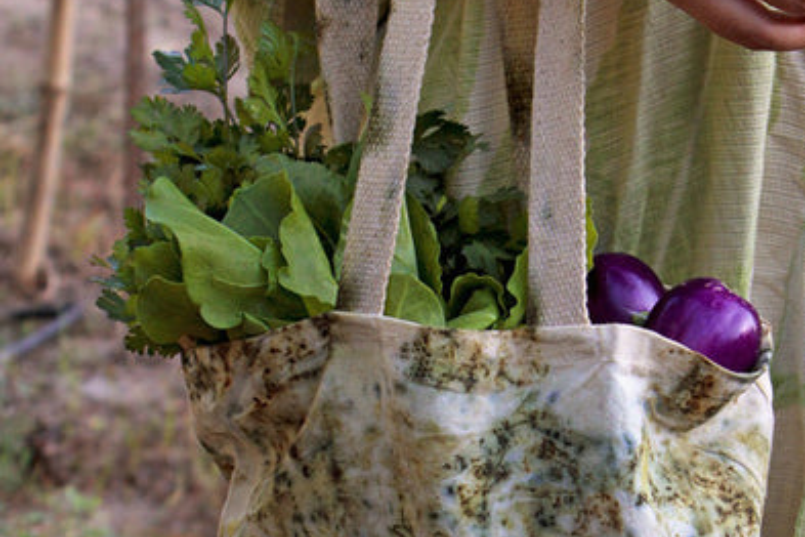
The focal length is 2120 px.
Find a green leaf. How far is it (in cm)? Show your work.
Pixel: (285, 232)
Edges: (252, 183), (330, 306)
Size in the image = √((330 − 252)² + (306 − 183)²) = 146 px
Physical size ≈ 7.0 cm
Depth = focal length × physical size / size in the image = 2120 × 7.0 / 146 = 101.6 cm
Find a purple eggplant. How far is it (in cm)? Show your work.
Pixel: (709, 322)
Edges: (660, 296), (758, 347)
Size in the image = √((758 − 660)² + (347 − 296)²) = 110 px
Physical size ≈ 5.4 cm
Depth = focal length × physical size / size in the image = 2120 × 5.4 / 110 = 104.1 cm
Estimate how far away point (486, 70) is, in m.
1.15
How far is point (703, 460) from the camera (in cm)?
105.4
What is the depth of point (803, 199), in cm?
114.3
